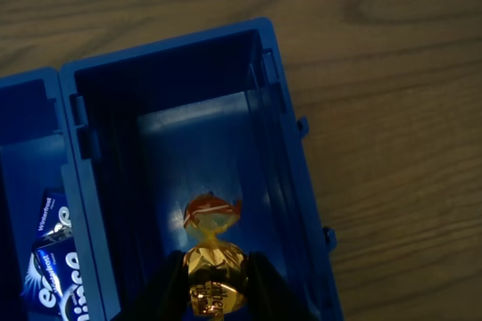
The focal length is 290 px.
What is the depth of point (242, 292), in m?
0.084
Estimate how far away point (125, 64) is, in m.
0.143
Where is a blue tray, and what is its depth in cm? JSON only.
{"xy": [173, 127], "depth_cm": 21.1}
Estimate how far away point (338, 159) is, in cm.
21.3
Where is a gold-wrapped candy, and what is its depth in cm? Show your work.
Position in the image: (215, 259)
Edge pixels: (185, 256), (246, 256)
Apparent size = 246 - 185 = 61 px
True size ≈ 1.8 cm
Distance = focal length × true size / apparent size = 290 × 1.8 / 61 = 8.6 cm
